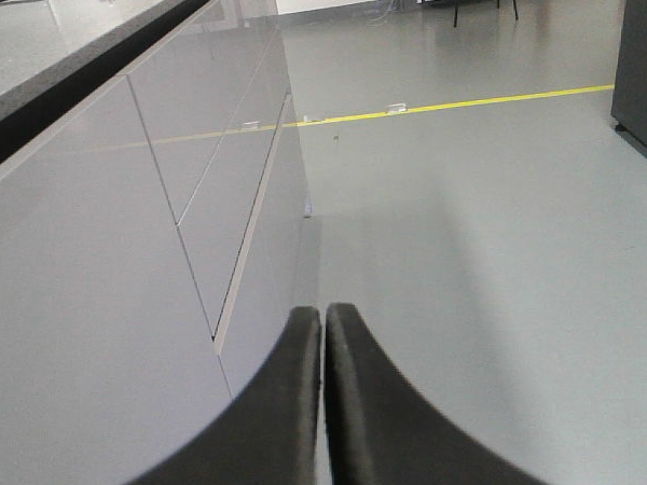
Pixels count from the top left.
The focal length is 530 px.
Distance of the spot at pixel (146, 305) from the lens? Answer: Roughly 0.56 m.
Distance of the spot at pixel (611, 112) from the lens? Answer: Roughly 2.22 m.
closer to camera: the spot at pixel (397, 327) or the spot at pixel (347, 223)? Answer: The spot at pixel (397, 327).
Is the spot at pixel (631, 378) more in the foreground than the spot at pixel (493, 168)? Answer yes or no. Answer: Yes.
What's the 3D distance the spot at pixel (347, 223) to the spot at pixel (397, 327)? Answer: Roughly 0.56 m.
What's the camera depth reading for the spot at pixel (524, 127)? Answer: Roughly 2.36 m.
